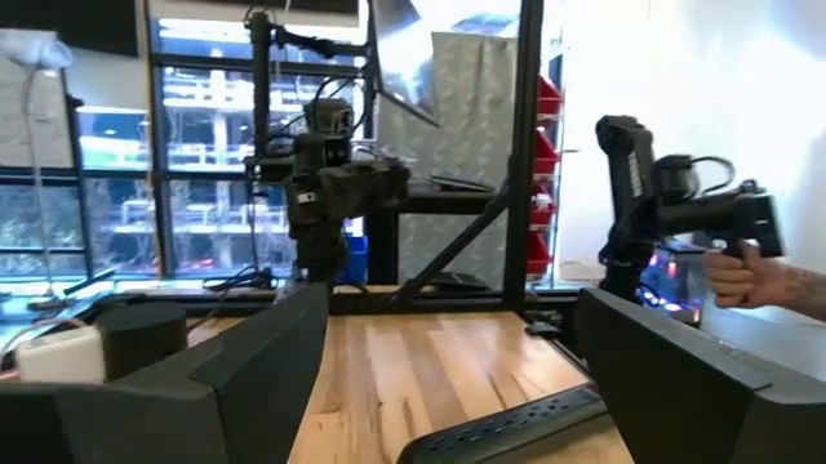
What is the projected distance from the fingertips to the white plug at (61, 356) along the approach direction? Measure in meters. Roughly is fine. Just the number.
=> 0.16
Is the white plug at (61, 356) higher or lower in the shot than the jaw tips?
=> lower
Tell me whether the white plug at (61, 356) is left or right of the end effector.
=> left
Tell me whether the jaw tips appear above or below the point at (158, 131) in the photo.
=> below
